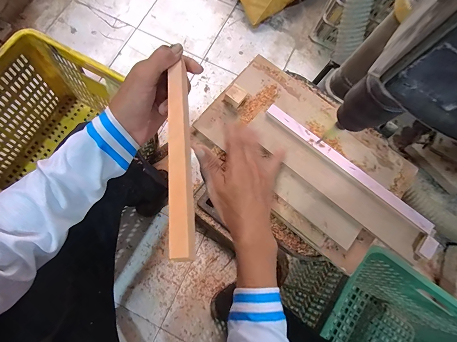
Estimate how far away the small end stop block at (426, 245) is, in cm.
37.9
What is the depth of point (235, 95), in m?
0.424
